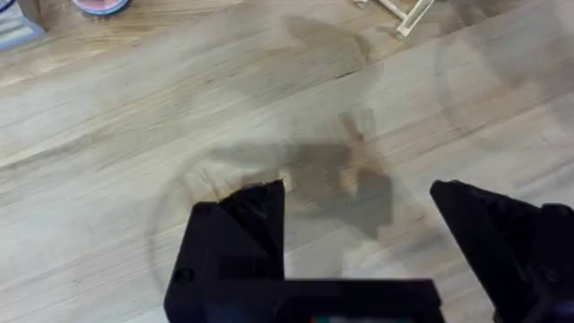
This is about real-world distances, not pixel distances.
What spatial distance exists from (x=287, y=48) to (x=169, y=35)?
0.499 feet

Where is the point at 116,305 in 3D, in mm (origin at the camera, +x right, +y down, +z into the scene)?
(-203, 170, 394)

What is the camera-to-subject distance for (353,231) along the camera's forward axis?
1.368ft

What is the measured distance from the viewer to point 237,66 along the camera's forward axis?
42.0 centimetres

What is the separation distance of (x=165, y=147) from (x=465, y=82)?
0.403m

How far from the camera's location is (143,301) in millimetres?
396

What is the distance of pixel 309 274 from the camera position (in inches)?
16.15

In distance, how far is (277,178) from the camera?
1.362 ft

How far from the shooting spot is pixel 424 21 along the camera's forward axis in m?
0.439

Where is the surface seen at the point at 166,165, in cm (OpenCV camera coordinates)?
(-14.7, 0.1, 40.8)

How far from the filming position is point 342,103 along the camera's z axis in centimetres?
42.6

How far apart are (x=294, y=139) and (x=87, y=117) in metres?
0.259

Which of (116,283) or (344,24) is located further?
(344,24)

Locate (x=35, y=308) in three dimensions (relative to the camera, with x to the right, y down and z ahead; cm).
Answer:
(-29.6, 17.0, 38.8)

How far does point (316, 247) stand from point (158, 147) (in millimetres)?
234

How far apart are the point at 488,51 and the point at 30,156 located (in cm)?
60.4

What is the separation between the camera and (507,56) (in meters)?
0.443

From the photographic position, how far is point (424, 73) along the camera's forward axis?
435 mm

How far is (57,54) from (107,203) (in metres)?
0.196
